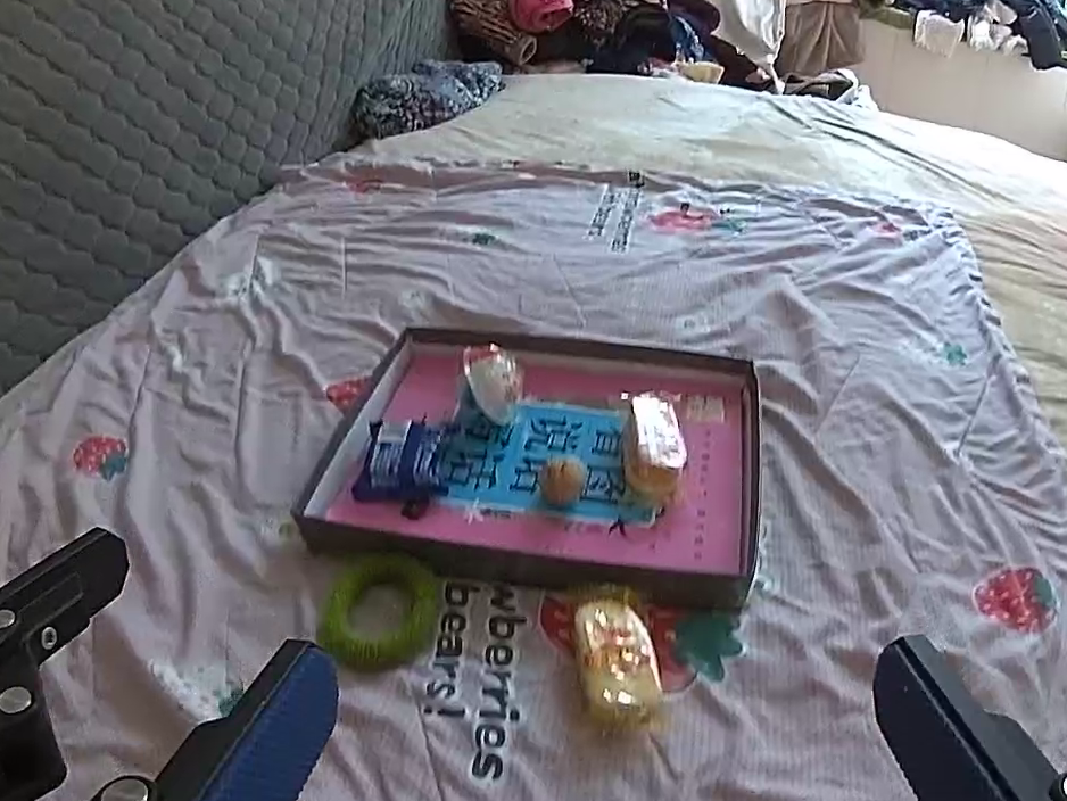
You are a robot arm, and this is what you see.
Query: Would a person carrying the walnut at column 562, row 480 over to the tray at column 736, row 449 have to move it toward the right or the left side of the photo?
Result: right
Query: Horizontal direction for moving the blue packet at column 400, row 460 to the walnut at column 562, row 480? (left/right)
Result: right
Query: What displacement of the wrapped cake at column 655, row 438, in camera-frame left/right, up/down and forward/back, would make it coincide with the round wrapped snack at column 491, row 372? Give it in meters. Use signs: + is left and down and forward.
Result: 0.122, -0.050, 0.022
